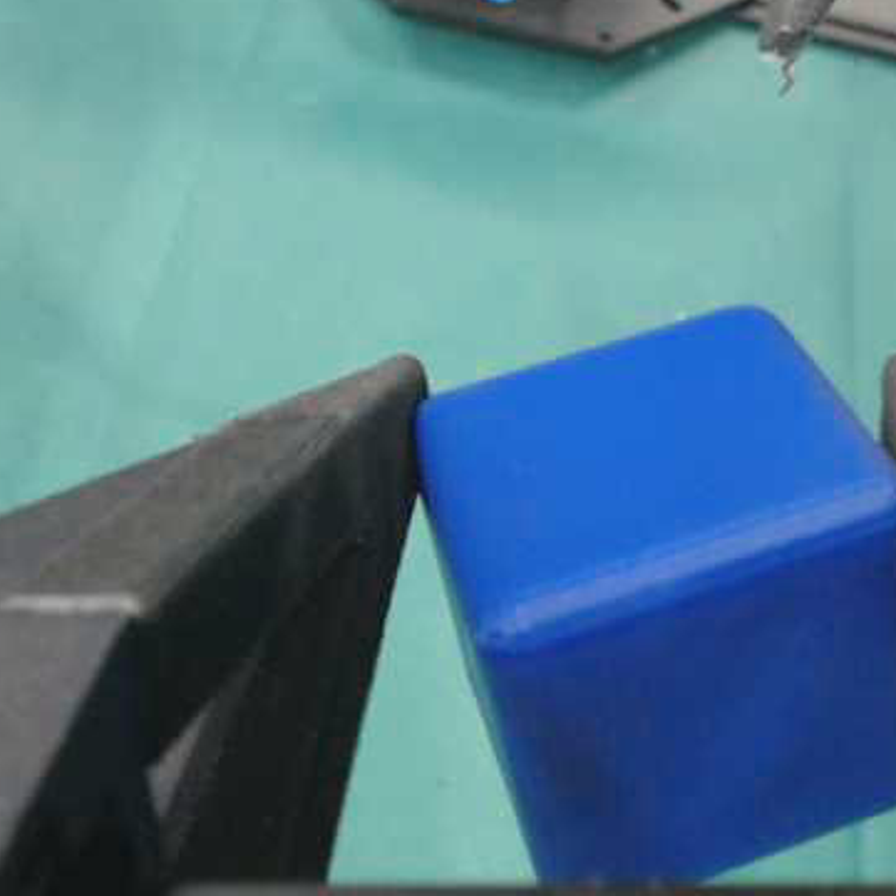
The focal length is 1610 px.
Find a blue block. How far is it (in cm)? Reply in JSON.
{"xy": [678, 529], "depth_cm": 11.3}
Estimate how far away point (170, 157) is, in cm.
52.8
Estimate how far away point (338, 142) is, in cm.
55.2
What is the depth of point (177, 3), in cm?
56.8
